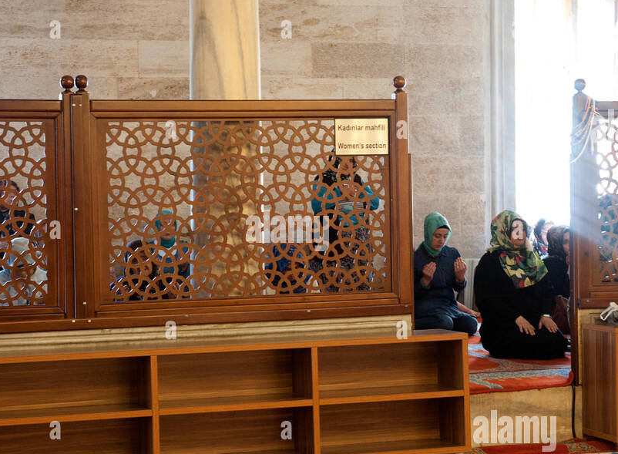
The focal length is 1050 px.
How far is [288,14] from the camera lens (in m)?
8.37

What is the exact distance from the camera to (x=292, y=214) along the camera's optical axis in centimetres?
483

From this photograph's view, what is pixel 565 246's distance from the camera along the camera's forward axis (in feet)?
23.3

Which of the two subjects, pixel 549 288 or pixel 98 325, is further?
pixel 549 288

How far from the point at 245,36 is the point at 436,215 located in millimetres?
1879

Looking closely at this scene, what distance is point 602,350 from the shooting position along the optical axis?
5.19 metres

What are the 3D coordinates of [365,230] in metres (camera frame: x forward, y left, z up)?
(5.34, -0.29, -0.02)

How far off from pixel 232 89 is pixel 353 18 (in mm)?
3530

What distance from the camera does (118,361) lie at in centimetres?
473

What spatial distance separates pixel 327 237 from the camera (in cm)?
493

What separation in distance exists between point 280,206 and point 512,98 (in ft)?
7.35

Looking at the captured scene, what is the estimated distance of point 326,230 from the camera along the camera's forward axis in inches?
192

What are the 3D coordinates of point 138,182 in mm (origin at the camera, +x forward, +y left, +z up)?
(7869, 1283, 335)

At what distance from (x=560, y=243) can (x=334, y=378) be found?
2704 mm

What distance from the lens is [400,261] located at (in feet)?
16.4

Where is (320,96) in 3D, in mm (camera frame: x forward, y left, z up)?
(8385, -88, 1034)

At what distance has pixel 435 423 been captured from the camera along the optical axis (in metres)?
5.09

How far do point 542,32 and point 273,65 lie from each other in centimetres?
291

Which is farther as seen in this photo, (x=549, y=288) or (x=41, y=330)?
(x=549, y=288)

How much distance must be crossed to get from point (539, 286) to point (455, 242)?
2.27 meters
